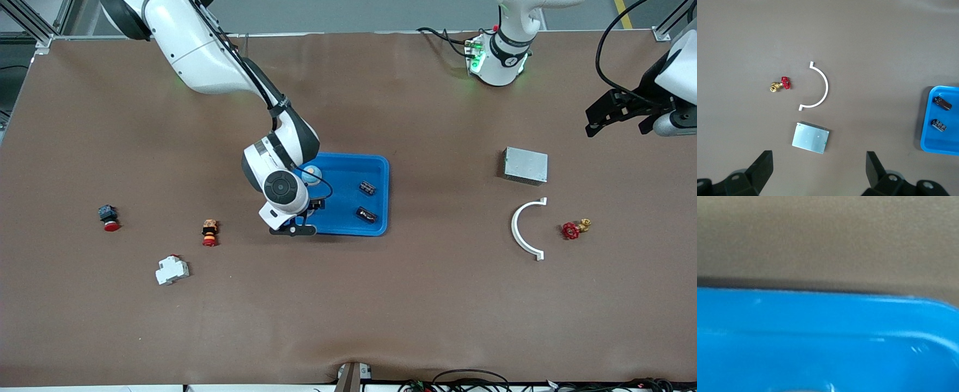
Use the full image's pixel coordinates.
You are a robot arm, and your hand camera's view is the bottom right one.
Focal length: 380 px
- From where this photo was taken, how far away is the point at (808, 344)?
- 162 millimeters
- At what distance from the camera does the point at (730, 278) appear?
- 156 millimeters
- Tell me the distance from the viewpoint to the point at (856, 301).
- 128 millimeters
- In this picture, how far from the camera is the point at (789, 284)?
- 157 millimeters
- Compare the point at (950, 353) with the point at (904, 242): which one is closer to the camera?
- the point at (950, 353)
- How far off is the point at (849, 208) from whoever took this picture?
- 152 millimeters
